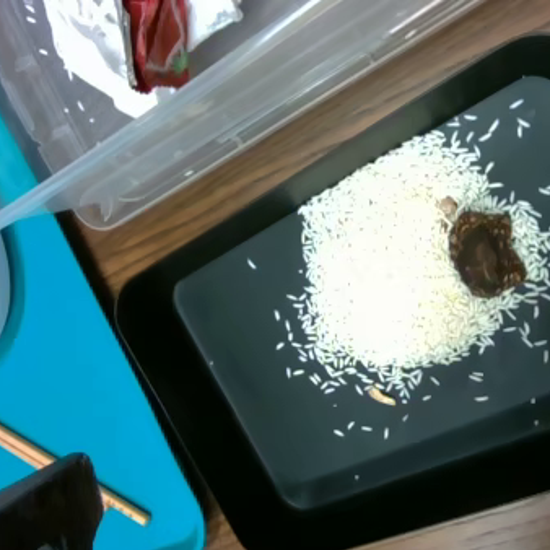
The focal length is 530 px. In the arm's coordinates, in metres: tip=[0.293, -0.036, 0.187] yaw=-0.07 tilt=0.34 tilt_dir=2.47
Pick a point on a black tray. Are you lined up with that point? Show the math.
Black tray: at (323, 493)
Going straight down, the gripper lands at: (453, 275)
Gap right in the picture ≈ -0.073 m
Gap up in the picture ≈ -0.146 m
Picture right, in the arm's axes = (cos(yaw), sin(yaw)) = (cos(-0.07), sin(-0.07)) = (0.998, -0.070)
Picture up, in the arm's axes = (-sin(yaw), cos(yaw)) = (0.070, 0.998)
Move = gap right × picture right + gap up × picture up = -0.073 × (0.998, -0.070) + (-0.146) × (0.070, 0.998) = (-0.083, -0.141) m
New position = tip + move = (0.293, -0.036) + (-0.083, -0.141) = (0.210, -0.177) m
Distance to move = √((-0.083)² + (-0.141)²) = 0.164 m
Lined up (within 0.02 m)? 0.164 ≥ 0.02, so no
